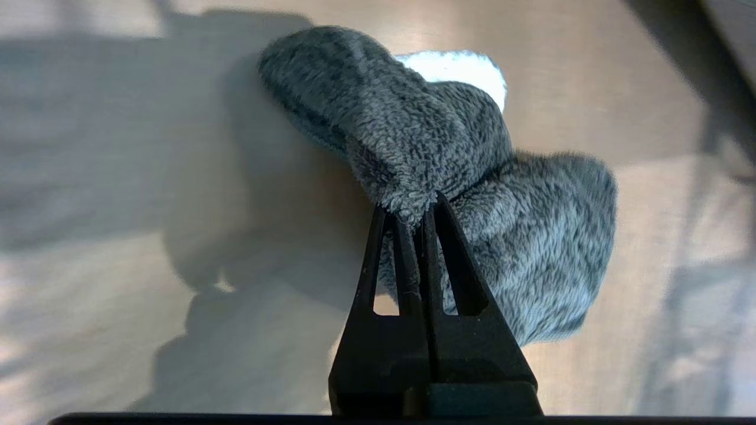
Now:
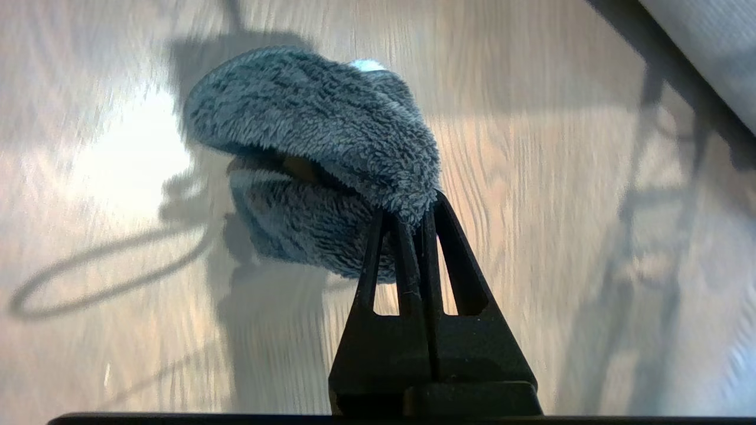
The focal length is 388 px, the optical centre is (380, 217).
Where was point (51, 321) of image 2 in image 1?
out of view
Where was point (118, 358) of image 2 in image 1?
out of view
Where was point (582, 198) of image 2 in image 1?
[617, 283]
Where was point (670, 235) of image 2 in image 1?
[724, 323]
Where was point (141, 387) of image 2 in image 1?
out of view
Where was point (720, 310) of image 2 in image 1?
out of view
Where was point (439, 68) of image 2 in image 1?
hidden
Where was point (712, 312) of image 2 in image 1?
out of view
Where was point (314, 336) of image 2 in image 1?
out of view
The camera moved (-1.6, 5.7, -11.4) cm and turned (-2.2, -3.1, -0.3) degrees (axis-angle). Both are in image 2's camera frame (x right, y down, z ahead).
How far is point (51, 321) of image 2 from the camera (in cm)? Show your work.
In image 1: out of view, so can't triangulate
Depth by eye ≈ 25.3 cm
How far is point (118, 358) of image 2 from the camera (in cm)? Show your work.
In image 1: out of view, so can't triangulate
Depth by eye ≈ 27.5 cm
